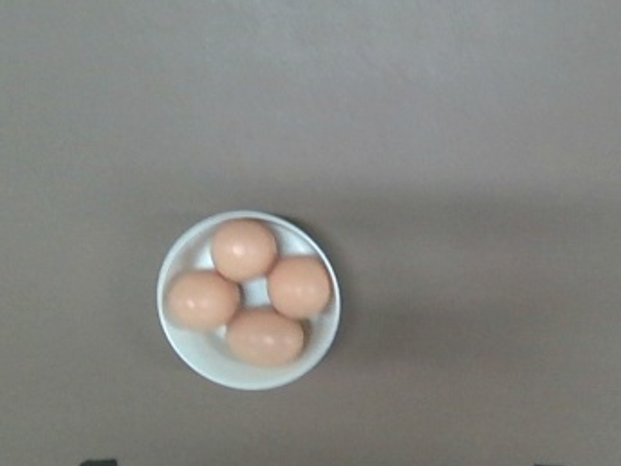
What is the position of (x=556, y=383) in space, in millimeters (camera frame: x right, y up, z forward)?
(181, -111, 497)

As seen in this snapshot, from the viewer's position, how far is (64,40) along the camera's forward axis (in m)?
0.491

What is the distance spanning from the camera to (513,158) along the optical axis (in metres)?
0.472

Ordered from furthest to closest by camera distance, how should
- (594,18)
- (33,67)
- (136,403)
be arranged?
(136,403) > (33,67) > (594,18)

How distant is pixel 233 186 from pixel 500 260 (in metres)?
0.195

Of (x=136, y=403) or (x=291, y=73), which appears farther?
(x=136, y=403)

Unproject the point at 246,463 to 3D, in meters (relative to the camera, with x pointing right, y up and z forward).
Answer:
(-0.047, -0.173, 0.532)

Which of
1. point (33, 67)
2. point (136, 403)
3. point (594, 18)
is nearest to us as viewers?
point (594, 18)

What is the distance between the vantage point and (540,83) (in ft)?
1.513

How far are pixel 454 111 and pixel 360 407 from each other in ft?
0.738

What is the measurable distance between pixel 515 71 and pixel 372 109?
100 mm

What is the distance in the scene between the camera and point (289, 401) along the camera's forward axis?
0.520m

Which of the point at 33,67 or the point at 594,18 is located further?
the point at 33,67

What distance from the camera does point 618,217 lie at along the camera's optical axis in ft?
1.546

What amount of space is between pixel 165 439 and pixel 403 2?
14.15 inches

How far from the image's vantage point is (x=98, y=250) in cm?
51.4

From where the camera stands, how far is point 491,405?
0.505 m

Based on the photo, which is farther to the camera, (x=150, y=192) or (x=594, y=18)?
(x=150, y=192)

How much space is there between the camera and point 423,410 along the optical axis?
1.675ft

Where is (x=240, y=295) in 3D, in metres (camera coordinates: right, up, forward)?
(-0.047, -0.043, 0.487)

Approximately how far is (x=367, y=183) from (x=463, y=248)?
0.082 meters

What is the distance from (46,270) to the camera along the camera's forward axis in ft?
1.708

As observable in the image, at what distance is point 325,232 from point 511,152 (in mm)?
141
